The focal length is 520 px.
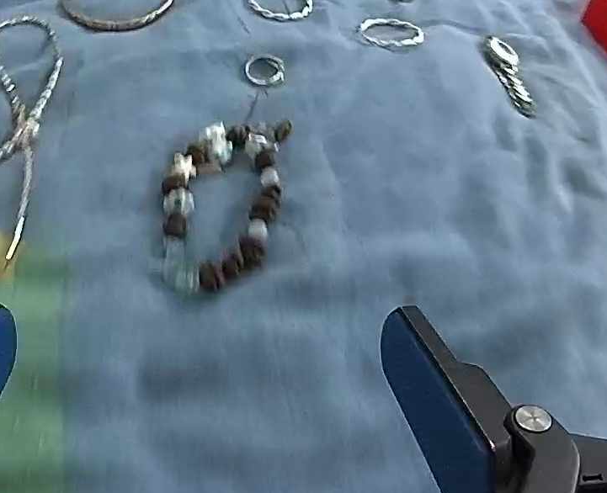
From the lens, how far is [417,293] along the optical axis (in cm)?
20.6

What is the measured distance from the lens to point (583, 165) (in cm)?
26.3

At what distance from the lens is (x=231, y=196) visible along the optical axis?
21.0 cm

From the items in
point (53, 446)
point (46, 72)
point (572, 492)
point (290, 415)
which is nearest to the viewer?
point (572, 492)

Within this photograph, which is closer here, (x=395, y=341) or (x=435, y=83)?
(x=395, y=341)

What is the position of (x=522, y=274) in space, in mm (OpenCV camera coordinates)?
(99, 15, 220)

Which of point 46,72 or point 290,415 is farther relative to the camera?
point 46,72

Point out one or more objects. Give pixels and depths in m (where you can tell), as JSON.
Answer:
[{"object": "silver necklace", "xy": [30, 127]}, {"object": "watch", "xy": [508, 72], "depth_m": 0.295}, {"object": "beaded bracelet", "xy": [223, 202]}]

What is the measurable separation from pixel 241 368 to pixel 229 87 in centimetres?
13.7

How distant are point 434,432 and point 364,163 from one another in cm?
16.1

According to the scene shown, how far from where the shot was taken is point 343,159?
0.233 meters

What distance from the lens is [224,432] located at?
0.536 ft

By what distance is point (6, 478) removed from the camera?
0.444 feet

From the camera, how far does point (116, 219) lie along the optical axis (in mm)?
193

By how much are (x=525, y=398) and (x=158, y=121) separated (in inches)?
7.80

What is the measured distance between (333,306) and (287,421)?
0.047 metres

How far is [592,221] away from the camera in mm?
243

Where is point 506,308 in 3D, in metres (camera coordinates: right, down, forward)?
(0.087, 0.028, 0.210)
